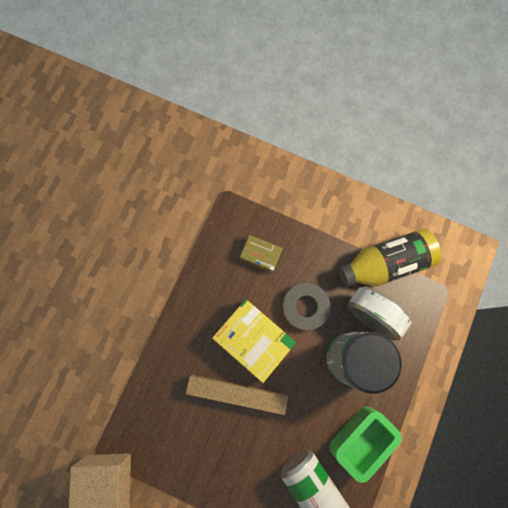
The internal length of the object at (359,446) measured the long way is 3 in.
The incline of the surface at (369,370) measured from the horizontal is 0 deg.
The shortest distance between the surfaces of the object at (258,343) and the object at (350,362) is 2 in.
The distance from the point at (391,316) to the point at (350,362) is 3 in.
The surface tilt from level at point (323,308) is 0 deg.
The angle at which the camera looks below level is 79 deg.
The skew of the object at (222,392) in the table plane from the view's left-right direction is 12 deg.
